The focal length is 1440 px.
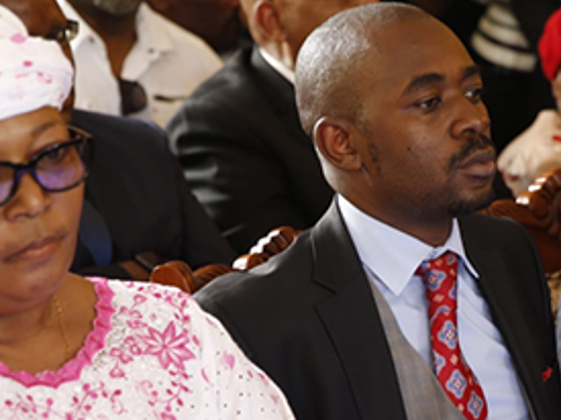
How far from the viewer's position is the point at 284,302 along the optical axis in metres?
2.27

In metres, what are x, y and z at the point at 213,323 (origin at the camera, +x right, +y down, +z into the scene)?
(-0.09, 0.16, 2.02)

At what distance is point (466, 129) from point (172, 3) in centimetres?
294

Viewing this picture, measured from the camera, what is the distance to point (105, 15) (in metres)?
4.35

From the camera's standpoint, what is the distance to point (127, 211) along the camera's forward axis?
324 cm

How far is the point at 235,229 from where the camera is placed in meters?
3.72

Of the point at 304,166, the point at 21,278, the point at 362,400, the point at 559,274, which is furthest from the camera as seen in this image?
the point at 304,166

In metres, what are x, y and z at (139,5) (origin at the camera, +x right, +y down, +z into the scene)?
(-0.43, -0.62, 4.44)

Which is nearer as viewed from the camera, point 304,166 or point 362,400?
point 362,400

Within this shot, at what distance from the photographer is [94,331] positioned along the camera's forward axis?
1.88 metres

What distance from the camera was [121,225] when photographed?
3224 mm

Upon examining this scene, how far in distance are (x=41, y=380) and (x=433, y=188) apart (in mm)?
830

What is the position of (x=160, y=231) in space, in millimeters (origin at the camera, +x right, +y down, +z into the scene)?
(-272, 49, 3276)

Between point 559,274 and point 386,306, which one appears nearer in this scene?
point 386,306

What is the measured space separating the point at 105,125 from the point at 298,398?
4.36 feet

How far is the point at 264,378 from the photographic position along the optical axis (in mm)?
2041

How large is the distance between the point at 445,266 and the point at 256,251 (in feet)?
1.12

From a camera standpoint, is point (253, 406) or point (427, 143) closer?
point (253, 406)

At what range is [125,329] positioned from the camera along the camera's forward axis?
191cm

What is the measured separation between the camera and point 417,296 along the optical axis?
7.79 ft

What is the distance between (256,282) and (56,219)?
1.91 feet

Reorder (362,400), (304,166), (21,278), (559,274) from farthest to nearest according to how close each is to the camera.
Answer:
(304,166), (559,274), (362,400), (21,278)

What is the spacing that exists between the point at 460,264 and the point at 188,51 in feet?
7.76
